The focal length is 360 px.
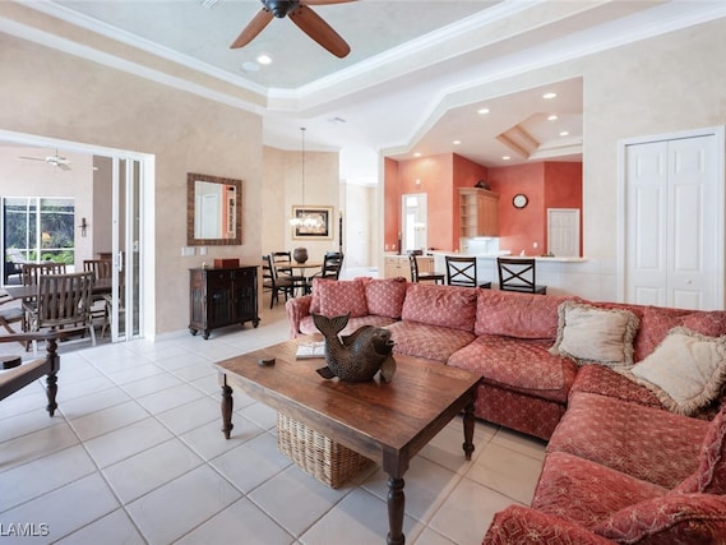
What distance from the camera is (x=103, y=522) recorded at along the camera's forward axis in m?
1.67

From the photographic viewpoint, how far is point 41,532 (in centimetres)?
162

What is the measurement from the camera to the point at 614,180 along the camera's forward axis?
12.7 feet

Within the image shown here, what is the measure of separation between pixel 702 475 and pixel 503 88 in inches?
188

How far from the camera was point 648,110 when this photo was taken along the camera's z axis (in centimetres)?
365

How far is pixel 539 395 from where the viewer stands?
2.22 meters

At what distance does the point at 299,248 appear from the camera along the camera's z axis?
7.71m

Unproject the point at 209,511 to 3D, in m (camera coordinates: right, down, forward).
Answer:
(-0.74, 1.15, 1.74)

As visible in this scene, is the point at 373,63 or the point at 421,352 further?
the point at 373,63

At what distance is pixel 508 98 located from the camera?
4.67 meters

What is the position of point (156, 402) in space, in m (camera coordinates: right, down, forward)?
(-1.63, 1.03, 2.87)

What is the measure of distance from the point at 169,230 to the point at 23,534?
362 centimetres

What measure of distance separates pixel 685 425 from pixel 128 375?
4.14 metres

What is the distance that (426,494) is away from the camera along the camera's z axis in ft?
6.03

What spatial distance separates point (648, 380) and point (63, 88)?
564 cm

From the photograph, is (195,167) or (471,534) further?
(195,167)

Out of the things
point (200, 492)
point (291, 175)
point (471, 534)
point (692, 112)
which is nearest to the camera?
point (471, 534)

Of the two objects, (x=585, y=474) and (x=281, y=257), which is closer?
(x=585, y=474)

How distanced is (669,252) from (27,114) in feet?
21.6

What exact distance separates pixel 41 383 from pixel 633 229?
5.97 meters

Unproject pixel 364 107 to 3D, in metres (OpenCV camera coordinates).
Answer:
(0.02, -2.58, 5.63)

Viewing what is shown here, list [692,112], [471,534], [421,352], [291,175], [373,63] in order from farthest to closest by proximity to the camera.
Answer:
[291,175] → [373,63] → [692,112] → [421,352] → [471,534]

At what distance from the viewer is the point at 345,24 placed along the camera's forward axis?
374 centimetres
